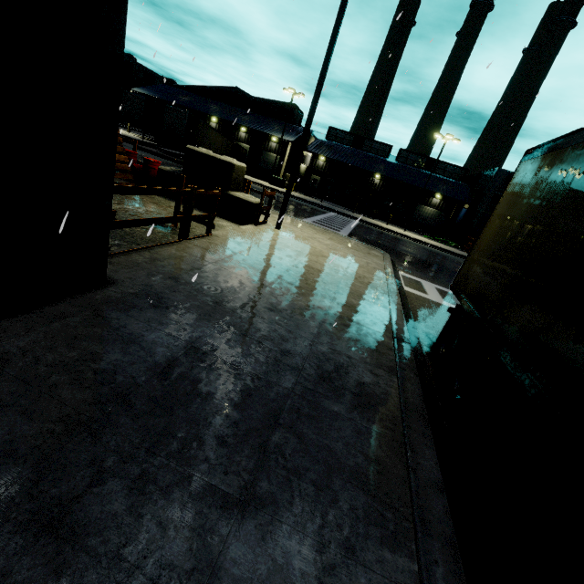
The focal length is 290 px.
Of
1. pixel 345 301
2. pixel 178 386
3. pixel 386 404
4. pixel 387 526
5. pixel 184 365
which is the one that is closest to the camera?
pixel 387 526

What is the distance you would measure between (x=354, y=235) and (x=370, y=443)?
16611mm

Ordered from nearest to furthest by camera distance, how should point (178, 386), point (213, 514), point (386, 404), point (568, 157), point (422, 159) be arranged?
point (213, 514) → point (178, 386) → point (386, 404) → point (568, 157) → point (422, 159)

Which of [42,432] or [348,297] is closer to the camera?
[42,432]

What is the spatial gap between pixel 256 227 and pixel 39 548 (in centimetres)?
947

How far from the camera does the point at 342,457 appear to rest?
8.50 feet

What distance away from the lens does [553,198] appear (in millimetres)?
3809

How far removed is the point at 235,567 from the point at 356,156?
48036 mm

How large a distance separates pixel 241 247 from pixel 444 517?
643cm

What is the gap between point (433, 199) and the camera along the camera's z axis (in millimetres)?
44375

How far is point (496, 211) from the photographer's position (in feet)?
18.3

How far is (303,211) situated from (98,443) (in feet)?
70.2

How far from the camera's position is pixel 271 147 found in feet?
140

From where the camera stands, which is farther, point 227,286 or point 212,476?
point 227,286

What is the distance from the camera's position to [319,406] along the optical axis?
122 inches

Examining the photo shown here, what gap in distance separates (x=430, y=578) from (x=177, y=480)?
1.79 m

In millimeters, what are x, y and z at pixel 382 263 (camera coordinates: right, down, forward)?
(3581, -1134, 11516)

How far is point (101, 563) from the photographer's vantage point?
152 cm

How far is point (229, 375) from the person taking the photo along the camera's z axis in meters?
3.09

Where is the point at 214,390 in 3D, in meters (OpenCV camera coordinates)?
(-0.75, 0.96, 2.85)

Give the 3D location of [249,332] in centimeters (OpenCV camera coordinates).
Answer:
(-58, 55, 397)

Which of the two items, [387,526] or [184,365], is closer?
[387,526]

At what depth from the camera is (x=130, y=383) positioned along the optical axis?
261 cm
